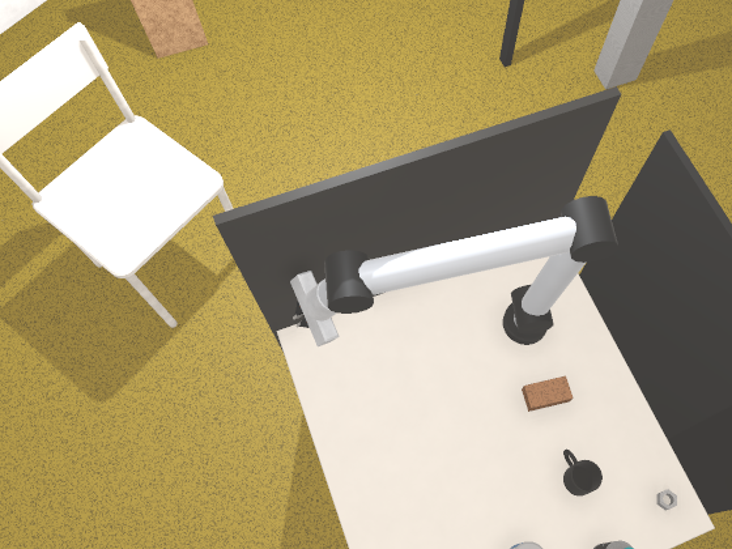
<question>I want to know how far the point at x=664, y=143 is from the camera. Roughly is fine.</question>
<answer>About 151 centimetres</answer>
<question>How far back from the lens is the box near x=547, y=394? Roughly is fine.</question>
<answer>About 154 centimetres</answer>
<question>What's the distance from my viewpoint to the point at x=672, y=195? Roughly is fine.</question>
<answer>About 155 centimetres</answer>
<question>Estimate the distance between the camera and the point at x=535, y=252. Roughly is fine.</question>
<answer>About 120 centimetres</answer>
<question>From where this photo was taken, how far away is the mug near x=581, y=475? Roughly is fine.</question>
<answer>About 149 centimetres</answer>
